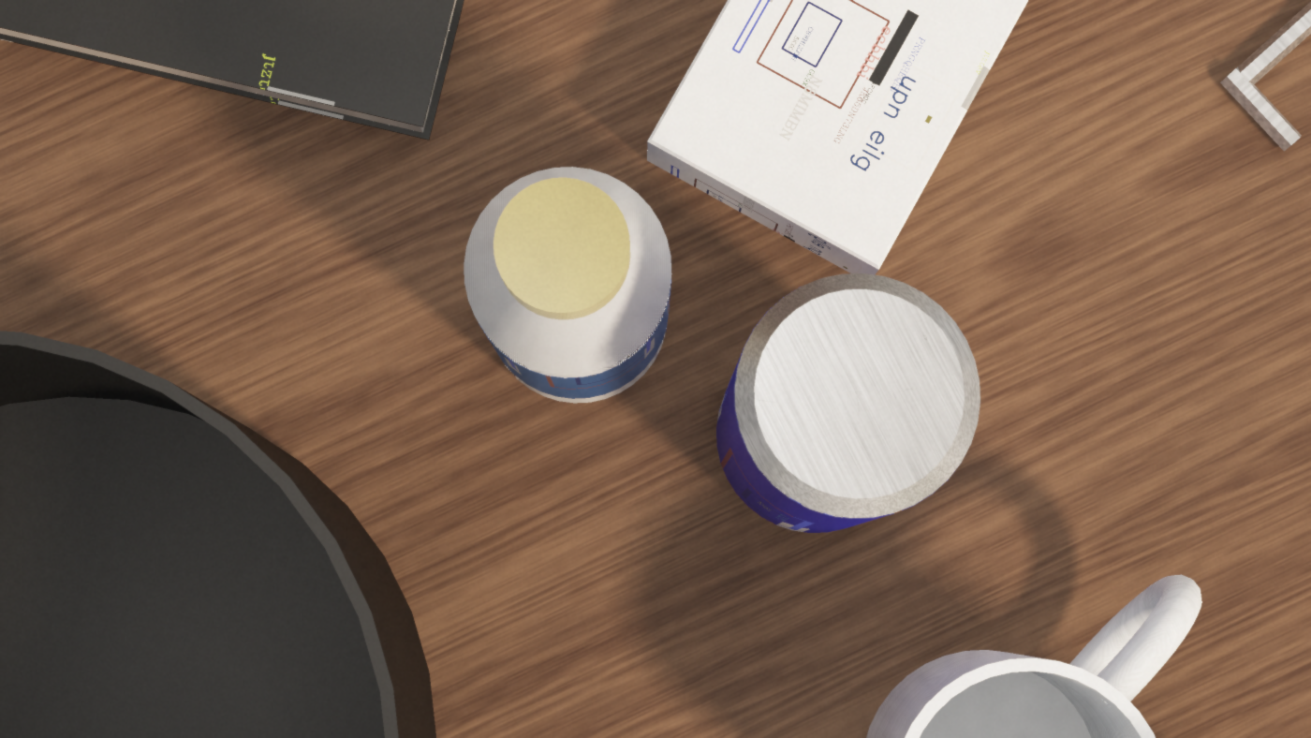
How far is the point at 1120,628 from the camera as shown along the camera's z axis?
58.9cm

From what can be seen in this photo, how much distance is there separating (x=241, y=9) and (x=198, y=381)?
0.101 meters

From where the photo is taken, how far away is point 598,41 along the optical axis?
629 millimetres

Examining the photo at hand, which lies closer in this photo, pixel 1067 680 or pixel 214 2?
pixel 1067 680

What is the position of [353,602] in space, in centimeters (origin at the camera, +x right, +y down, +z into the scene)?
(-6.6, 5.1, 49.9)

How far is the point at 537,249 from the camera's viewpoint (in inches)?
19.58

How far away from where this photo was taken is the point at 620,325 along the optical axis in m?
0.523

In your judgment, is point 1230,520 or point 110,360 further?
point 1230,520

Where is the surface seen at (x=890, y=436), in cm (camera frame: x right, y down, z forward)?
(5.0, 1.4, 48.4)

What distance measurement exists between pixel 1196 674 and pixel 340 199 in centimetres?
26.6

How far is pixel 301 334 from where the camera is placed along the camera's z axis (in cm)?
62.1

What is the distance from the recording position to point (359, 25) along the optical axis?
0.610 m

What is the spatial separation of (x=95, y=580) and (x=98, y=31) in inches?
5.80

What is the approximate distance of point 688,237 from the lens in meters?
0.624

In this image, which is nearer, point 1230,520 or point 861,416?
point 861,416

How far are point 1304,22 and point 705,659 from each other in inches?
9.45

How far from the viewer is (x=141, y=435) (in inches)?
24.17
